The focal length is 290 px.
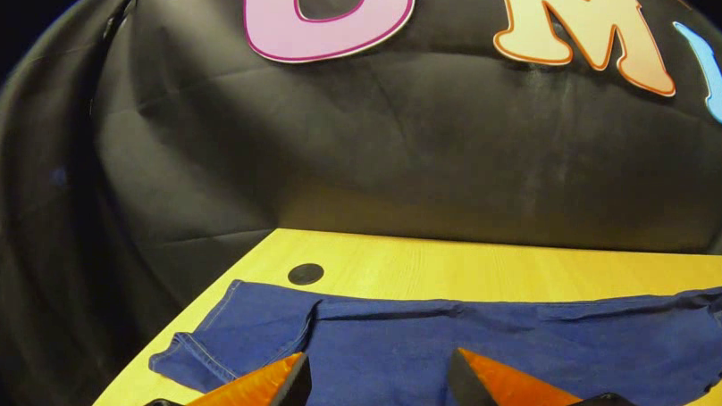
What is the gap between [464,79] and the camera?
32.6 centimetres

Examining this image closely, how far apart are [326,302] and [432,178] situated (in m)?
0.25

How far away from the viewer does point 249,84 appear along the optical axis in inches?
15.78

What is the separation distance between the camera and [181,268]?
0.56m

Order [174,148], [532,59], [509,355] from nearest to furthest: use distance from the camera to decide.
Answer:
1. [509,355]
2. [532,59]
3. [174,148]

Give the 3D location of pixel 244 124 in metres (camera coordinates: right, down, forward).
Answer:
(-0.194, -0.154, 0.437)

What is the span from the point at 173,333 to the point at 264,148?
13.65 inches

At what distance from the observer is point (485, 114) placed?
1.121 ft

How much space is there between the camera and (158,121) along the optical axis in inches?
17.52

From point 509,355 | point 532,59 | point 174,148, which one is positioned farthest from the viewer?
point 174,148

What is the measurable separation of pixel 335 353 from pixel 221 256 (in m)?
0.42

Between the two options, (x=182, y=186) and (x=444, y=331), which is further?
(x=182, y=186)

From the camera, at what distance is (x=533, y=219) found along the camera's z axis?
38.9 cm

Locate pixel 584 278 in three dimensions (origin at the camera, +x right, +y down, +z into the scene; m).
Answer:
(0.328, 0.114, 0.311)

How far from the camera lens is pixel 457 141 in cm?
37.1

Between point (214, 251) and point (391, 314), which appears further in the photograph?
point (214, 251)

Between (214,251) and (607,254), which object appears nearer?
(607,254)

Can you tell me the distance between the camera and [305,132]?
16.69 inches

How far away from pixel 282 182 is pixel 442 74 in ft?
1.05

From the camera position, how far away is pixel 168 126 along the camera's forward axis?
1.476 ft

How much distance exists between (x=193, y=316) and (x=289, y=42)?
1.499 feet

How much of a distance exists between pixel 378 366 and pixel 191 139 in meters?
0.52

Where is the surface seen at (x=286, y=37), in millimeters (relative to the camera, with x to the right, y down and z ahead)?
(-113, -284, 351)
